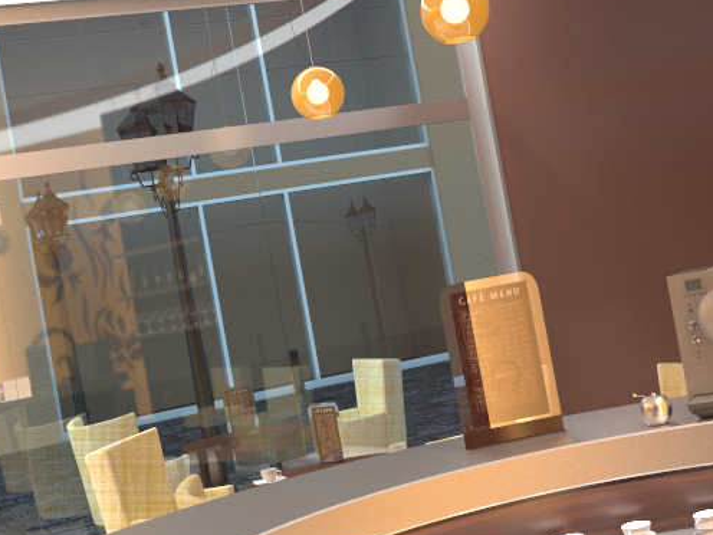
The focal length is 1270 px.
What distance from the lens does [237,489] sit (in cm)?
777

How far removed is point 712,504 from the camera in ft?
10.2

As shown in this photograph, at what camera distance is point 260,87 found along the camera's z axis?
26.3 ft

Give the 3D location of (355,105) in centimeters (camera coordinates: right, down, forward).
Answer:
(0, -104, 822)

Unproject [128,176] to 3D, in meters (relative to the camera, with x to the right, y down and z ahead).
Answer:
(-1.37, -0.55, 7.66)

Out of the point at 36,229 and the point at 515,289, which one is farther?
the point at 36,229

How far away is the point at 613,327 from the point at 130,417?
114 inches

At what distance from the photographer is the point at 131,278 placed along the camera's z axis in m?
7.63

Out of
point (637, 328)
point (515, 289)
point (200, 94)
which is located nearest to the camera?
point (515, 289)

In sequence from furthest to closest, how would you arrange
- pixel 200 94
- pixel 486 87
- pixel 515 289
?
pixel 486 87 > pixel 200 94 > pixel 515 289

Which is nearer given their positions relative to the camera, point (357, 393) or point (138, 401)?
point (138, 401)

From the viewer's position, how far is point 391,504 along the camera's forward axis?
111 inches

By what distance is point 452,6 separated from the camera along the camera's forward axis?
531 cm

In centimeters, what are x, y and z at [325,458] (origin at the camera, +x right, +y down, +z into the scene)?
(-15, 93, 621)

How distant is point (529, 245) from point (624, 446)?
538 centimetres

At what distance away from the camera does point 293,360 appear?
313 inches

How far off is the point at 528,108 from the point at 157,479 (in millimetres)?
3360

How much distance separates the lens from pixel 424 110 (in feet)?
27.5

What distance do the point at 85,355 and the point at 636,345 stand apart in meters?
3.20

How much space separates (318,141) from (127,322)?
1.67 metres

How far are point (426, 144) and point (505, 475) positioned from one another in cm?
559

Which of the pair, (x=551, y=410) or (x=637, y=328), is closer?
(x=551, y=410)

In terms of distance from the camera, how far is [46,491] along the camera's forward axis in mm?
7364
